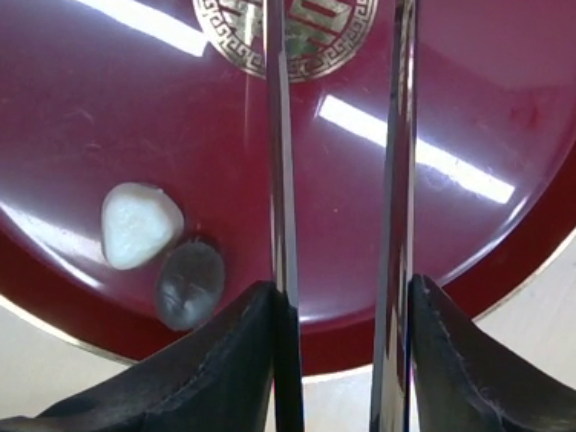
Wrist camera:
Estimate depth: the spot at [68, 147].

23.4 centimetres

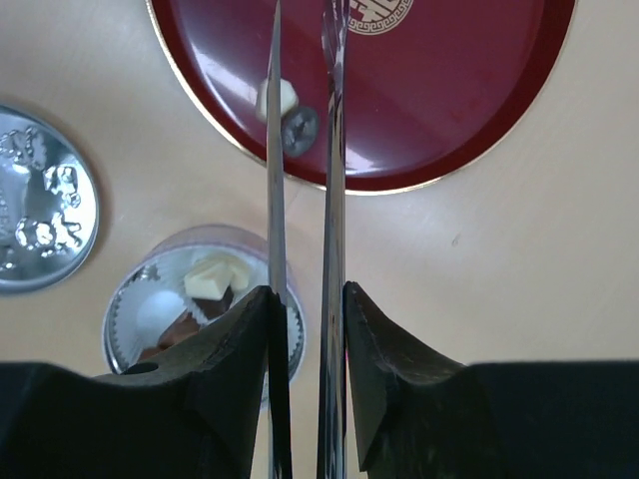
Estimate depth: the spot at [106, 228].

29.7 centimetres

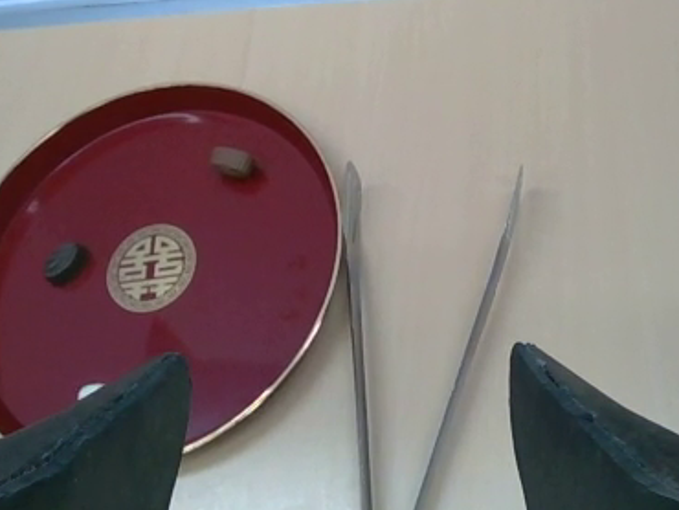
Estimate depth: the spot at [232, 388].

47.9 centimetres

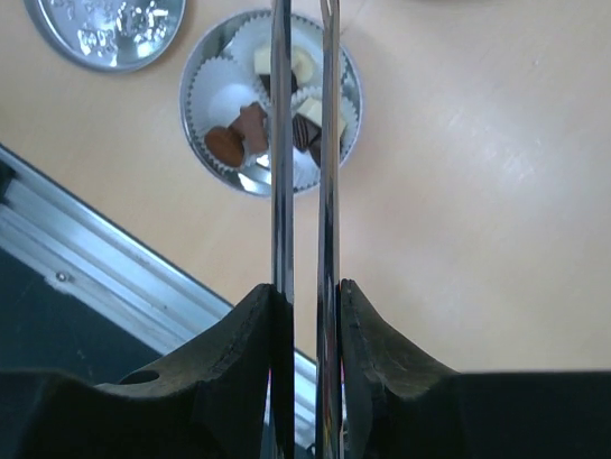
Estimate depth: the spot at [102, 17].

37.3 centimetres

